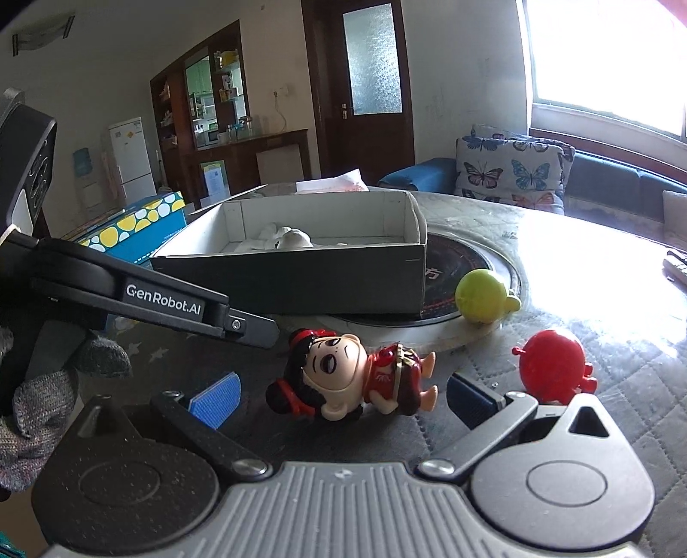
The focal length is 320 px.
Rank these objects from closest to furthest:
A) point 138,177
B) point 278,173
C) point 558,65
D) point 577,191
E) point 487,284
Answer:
point 487,284 < point 577,191 < point 558,65 < point 278,173 < point 138,177

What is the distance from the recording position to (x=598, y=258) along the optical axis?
355 millimetres

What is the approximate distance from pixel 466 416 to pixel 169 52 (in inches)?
191.40

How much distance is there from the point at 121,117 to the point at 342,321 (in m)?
4.911

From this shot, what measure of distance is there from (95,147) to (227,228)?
448.8 cm

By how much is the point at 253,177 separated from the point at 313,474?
324.0 centimetres

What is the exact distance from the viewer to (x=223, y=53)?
249.5 cm

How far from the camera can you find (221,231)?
44.9 cm

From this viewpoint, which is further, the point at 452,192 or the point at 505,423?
the point at 452,192

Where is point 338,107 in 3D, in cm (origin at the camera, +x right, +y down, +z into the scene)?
(-2.9, -162.6, 240.4)

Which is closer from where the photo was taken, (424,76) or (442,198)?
(442,198)

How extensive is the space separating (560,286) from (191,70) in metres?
4.699

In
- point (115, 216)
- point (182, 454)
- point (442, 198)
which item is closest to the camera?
point (182, 454)

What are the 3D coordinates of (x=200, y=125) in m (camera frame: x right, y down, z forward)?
(-1.970, -2.397, 3.668)

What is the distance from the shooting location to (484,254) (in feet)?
1.288

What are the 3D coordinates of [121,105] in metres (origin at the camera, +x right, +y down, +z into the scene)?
(-3.096, -2.689, 3.067)

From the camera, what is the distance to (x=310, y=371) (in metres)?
0.181

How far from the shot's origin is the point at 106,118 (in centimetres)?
296.7

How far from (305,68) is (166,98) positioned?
8.680 ft

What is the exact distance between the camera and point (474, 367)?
228mm

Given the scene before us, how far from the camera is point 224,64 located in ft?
8.495

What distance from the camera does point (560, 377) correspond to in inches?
6.38

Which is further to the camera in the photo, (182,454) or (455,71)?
(455,71)
